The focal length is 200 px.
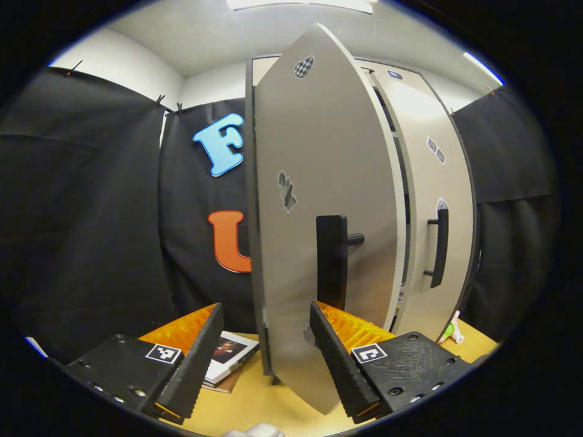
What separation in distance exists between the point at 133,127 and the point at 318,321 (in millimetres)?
985

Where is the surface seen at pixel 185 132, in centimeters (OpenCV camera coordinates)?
(-51.9, -49.8, 78.1)

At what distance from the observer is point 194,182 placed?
0.78 meters

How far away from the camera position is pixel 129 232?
22.08 inches

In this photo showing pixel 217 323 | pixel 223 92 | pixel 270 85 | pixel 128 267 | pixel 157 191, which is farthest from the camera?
pixel 223 92

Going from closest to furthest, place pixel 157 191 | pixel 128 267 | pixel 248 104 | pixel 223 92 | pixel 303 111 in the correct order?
pixel 303 111
pixel 248 104
pixel 128 267
pixel 157 191
pixel 223 92

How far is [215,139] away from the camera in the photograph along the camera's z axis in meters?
0.79

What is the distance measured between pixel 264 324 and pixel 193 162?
0.82 m

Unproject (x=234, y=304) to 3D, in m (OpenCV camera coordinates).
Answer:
(-0.249, 0.440, 0.765)

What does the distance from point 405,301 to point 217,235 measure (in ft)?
2.42

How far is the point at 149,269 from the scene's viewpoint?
24.37 inches

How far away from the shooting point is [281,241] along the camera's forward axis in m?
0.26

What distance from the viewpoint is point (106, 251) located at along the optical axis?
452 millimetres

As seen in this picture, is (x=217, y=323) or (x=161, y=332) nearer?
(x=161, y=332)

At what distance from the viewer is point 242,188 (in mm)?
810

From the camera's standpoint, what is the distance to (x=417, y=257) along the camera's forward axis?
22.5 centimetres

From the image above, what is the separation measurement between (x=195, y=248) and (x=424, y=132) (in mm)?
885

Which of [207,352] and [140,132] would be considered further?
[140,132]

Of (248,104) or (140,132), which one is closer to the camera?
(248,104)

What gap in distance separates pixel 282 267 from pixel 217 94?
4.540 feet

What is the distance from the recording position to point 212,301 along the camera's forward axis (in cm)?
75.8

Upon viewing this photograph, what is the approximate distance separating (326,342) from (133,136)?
0.97m

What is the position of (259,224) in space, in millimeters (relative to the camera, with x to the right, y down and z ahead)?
(-51, 11, 310)
